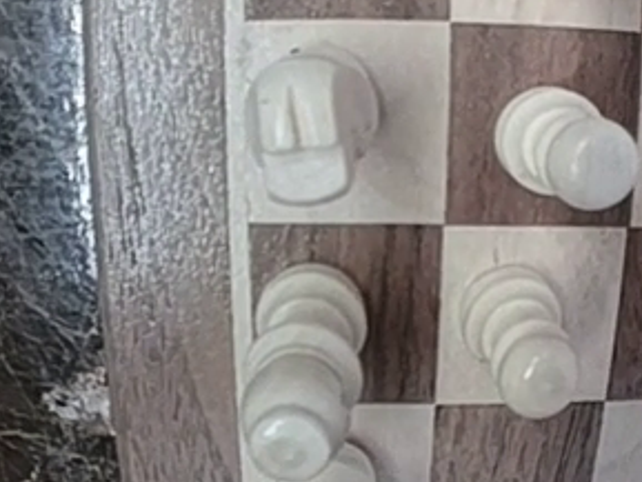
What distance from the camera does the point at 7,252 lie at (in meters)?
0.14

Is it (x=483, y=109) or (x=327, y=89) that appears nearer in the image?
(x=327, y=89)

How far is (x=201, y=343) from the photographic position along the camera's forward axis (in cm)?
12.2

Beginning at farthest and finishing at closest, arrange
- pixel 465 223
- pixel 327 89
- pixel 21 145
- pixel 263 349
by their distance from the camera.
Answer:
pixel 21 145, pixel 465 223, pixel 263 349, pixel 327 89

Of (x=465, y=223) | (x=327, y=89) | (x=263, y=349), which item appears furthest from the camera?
(x=465, y=223)

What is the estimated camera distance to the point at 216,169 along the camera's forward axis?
0.374ft

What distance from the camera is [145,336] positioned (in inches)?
4.81

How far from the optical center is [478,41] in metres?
0.11

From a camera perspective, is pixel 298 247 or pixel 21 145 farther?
pixel 21 145

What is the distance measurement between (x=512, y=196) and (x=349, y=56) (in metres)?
0.03

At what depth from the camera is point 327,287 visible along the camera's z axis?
4.41 inches

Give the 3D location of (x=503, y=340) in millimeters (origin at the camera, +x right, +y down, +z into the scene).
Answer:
(25, 13, 100)

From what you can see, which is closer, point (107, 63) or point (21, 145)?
point (107, 63)

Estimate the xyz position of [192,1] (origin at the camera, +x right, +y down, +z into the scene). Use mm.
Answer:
(-19, -35, 107)

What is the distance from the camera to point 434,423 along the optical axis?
0.407 ft

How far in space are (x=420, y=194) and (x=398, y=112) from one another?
0.01 metres

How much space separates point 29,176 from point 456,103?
0.08m

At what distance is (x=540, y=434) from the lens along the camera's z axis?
0.12 m

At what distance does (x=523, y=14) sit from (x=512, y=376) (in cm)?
5.2

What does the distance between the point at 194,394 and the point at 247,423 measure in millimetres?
45

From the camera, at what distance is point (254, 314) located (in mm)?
120

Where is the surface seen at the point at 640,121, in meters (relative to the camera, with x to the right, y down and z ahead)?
(0.049, -0.018, 0.109)

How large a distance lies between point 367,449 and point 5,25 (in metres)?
0.10
